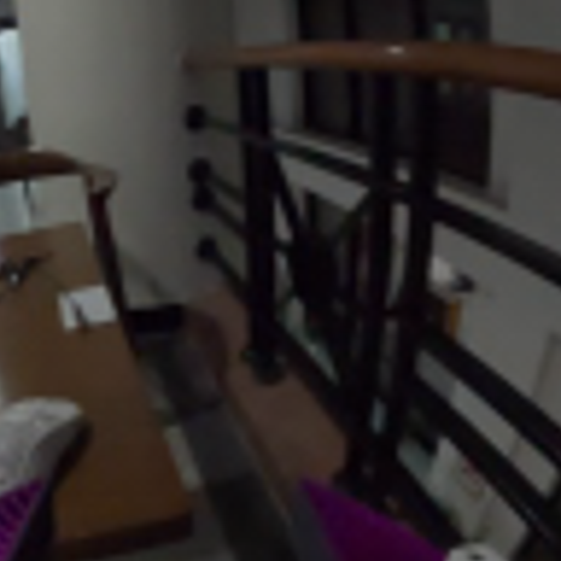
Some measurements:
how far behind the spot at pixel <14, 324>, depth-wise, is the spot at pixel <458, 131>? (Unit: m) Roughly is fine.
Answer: 3.8 m
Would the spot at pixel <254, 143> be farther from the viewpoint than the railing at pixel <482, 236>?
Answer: yes
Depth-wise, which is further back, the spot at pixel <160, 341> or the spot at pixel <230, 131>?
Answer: the spot at pixel <160, 341>
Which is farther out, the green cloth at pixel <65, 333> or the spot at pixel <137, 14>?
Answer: I can't see the green cloth here.
